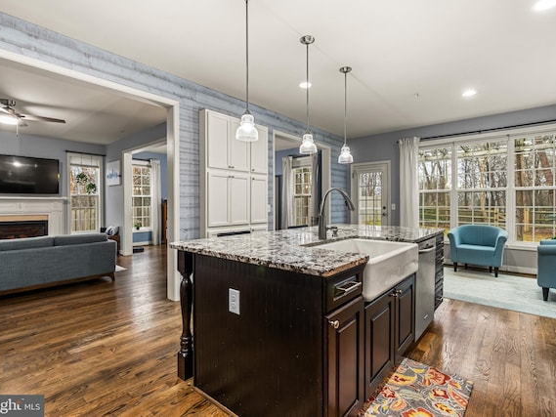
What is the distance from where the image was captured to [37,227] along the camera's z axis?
652 centimetres

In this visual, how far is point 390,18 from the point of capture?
7.62 ft

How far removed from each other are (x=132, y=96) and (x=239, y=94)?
4.51 feet

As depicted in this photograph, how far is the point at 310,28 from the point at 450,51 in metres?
1.45

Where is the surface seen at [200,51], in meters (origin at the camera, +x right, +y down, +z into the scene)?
(-0.75, -1.54, 2.89)

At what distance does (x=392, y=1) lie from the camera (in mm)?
2130

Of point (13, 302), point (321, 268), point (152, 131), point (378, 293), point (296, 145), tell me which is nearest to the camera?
point (321, 268)

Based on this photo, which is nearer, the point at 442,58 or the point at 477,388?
the point at 477,388

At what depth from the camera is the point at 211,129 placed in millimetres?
3620

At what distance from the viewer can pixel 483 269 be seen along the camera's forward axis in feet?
15.9

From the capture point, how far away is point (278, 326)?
1345mm

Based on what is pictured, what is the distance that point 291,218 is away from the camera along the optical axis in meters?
7.49

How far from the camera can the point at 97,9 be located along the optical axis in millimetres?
2294

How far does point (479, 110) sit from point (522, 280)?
106 inches

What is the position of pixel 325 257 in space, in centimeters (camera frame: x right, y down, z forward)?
(23, 24, 139)

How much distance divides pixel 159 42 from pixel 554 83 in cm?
459

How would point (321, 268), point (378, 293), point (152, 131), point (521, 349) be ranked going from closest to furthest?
point (321, 268)
point (378, 293)
point (521, 349)
point (152, 131)

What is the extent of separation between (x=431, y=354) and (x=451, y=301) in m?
1.46

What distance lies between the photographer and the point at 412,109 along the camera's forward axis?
4589mm

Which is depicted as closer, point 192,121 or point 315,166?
point 192,121

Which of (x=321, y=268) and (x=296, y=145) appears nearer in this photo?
(x=321, y=268)

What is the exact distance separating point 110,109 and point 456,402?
217 inches

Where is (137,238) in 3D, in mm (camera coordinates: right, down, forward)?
(-3849, 834, 8153)
